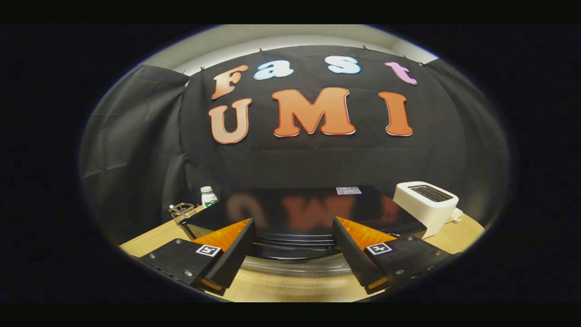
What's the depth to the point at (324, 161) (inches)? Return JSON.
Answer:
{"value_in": 28.1}
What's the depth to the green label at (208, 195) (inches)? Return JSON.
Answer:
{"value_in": 15.8}
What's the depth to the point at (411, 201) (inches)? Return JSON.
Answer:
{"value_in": 12.4}
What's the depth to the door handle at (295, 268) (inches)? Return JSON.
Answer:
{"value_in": 7.7}
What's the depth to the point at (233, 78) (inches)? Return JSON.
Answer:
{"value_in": 28.0}
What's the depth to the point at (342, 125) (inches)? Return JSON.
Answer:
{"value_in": 25.9}
